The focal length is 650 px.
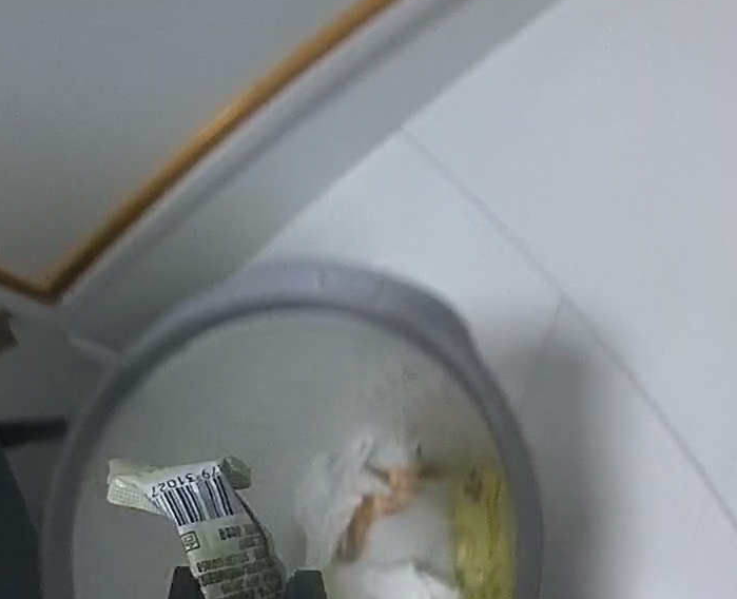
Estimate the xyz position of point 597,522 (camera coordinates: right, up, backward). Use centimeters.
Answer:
(14.4, -12.8, -36.3)

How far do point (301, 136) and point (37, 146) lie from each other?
0.610 feet

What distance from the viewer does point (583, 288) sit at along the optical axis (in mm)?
418

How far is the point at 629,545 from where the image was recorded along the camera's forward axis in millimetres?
350

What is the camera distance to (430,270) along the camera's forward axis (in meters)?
0.465

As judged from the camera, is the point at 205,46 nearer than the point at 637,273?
Yes

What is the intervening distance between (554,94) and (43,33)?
0.355 metres

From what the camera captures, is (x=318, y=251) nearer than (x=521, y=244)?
No

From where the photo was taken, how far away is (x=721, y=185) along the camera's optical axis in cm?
40.2

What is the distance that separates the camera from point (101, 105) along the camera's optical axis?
1.147 feet

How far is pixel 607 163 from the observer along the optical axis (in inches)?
17.27

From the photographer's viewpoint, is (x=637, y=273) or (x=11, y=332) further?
(x=11, y=332)

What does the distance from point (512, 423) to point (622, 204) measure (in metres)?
0.274

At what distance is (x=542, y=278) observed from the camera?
1.411 ft

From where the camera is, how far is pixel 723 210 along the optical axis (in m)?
0.396

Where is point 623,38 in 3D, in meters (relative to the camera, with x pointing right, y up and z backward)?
(0.209, 0.214, -0.466)

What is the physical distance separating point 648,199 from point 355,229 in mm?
219

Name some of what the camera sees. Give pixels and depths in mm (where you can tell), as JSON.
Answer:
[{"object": "yellow wrapper", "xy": [486, 534]}, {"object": "pale green wrapper", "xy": [228, 544], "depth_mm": 110}, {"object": "trash bin", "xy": [456, 336]}]
